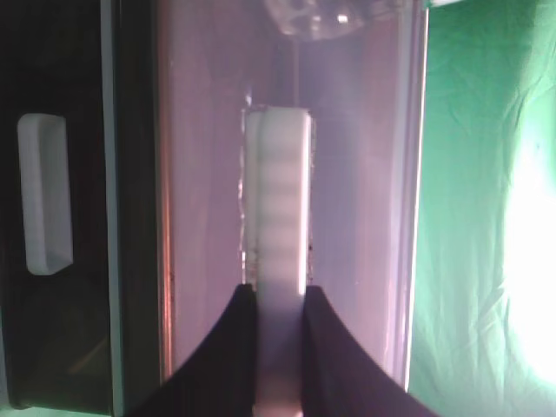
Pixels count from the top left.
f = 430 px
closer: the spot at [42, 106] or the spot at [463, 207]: the spot at [42, 106]
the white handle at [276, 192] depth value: 103 mm
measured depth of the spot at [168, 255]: 281 mm
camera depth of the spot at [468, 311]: 488 mm
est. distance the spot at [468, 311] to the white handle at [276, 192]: 462 mm
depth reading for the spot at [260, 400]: 103 mm
